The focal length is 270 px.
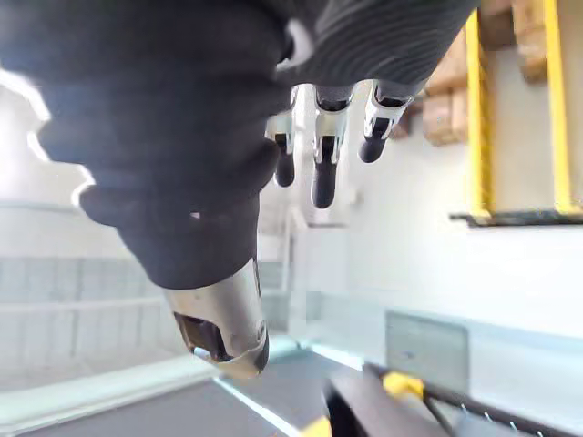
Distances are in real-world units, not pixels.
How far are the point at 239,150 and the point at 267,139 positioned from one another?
0.011 m

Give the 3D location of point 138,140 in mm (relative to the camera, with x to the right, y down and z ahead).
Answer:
(-28, -16, 53)

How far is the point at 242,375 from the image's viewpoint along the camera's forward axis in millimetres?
124

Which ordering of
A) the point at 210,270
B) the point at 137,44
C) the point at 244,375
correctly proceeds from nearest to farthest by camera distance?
the point at 137,44, the point at 210,270, the point at 244,375

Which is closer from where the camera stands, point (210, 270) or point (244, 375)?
point (210, 270)

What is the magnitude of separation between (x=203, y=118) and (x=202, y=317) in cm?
6.8

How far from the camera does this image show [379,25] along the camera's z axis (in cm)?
5.3

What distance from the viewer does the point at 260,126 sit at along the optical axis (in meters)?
0.061

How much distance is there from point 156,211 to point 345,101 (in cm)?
8.8

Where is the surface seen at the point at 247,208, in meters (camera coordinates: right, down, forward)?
(-0.010, -0.005, 0.075)

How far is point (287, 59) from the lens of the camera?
0.058m

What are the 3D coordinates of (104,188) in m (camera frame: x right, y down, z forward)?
(-0.041, -0.009, 0.063)

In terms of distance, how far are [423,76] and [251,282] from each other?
80 millimetres

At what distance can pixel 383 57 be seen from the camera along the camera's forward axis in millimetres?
62

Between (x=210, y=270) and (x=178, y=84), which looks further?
(x=210, y=270)

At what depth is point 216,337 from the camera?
10.3cm

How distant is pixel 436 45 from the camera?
0.061m

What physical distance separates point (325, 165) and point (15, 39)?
16.9 cm

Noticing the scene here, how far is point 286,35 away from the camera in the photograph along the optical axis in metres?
0.055

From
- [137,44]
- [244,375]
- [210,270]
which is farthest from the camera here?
[244,375]

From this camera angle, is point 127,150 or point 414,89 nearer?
point 127,150

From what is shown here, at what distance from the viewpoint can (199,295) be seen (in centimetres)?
8.8
